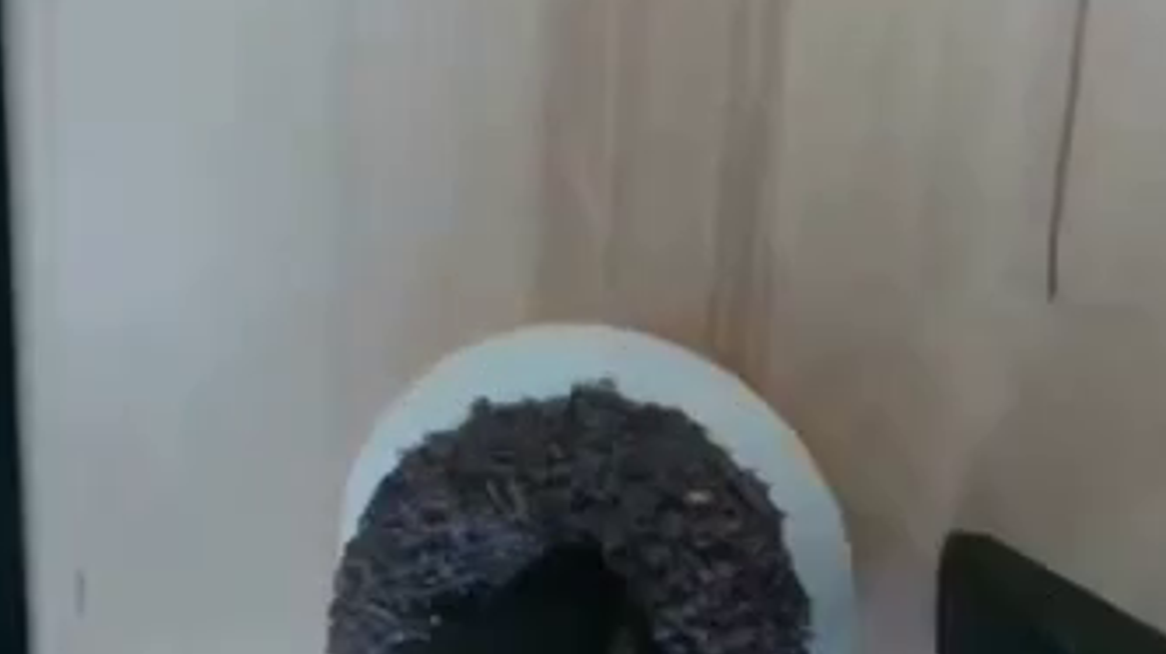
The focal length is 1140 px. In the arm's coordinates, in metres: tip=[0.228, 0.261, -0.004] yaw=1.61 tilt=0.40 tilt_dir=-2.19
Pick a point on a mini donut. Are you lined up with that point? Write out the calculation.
Mini donut: pixel (723, 575)
Going straight down, the gripper lands at: (801, 608)
Gap right in the image ≈ -0.005 m
Gap up in the image ≈ 0.005 m
Image right, in the arm's axes = (cos(yaw), sin(yaw)) = (cos(1.61), sin(1.61)) = (-0.039, 0.999)
Image up, in the arm's axes = (-sin(yaw), cos(yaw)) = (-0.999, -0.039)
Move = gap right × image right + gap up × image up = -0.005 × (-0.039, 0.999) + 0.005 × (-0.999, -0.039) = (-0.005, -0.005) m
Goal = tip + move = (0.228, 0.261) + (-0.005, -0.005) = (0.223, 0.256) m
Distance to move = √((-0.005)² + (-0.005)²) = 0.007 m
Lined up (within 0.02 m)? 0.007 < 0.02, so yes
